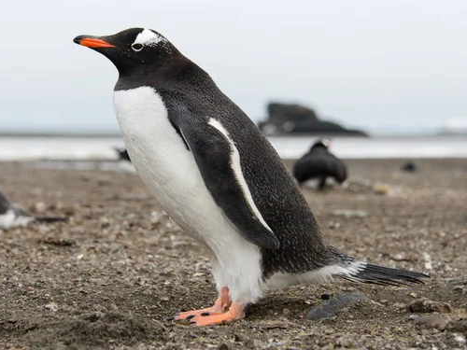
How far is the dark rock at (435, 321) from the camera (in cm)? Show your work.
Opposite edges: (416, 318), (449, 324)
True size ≈ 15.4 cm
Size in the image = √((449 − 416)² + (324 − 318)²) = 34 px
Focal length ≈ 700 px
Depth = focal length × true size / size in the image = 700 × 15.4 / 34 = 317.1 cm
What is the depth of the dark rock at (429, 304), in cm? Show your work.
Opposite edges: (408, 306), (451, 306)
True size ≈ 22.4 cm
Size in the image = 451 − 408 = 43 px
Depth = focal length × true size / size in the image = 700 × 22.4 / 43 = 364.7 cm
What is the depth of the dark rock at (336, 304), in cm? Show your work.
Opposite edges: (307, 319), (360, 292)
True size ≈ 32.0 cm
Size in the image = √((360 − 307)² + (319 − 292)²) = 59 px
Depth = focal length × true size / size in the image = 700 × 32.0 / 59 = 379.7 cm
